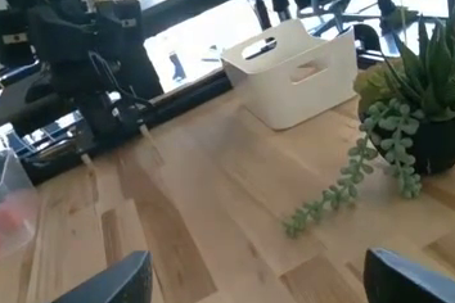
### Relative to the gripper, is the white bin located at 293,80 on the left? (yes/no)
No.

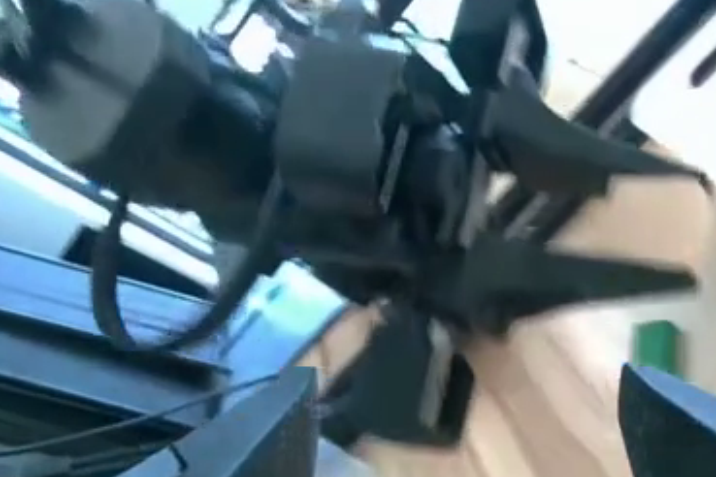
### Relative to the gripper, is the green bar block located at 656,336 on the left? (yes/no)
No.

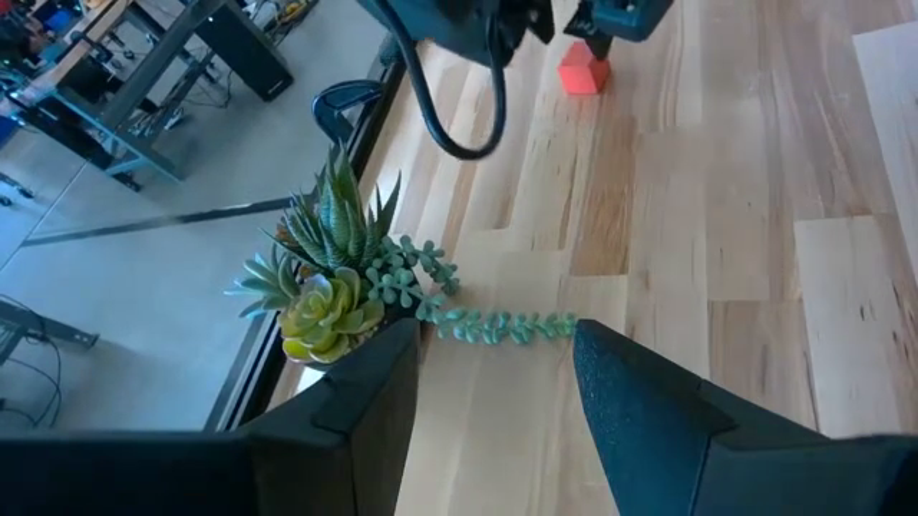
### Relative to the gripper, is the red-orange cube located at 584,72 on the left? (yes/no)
No.

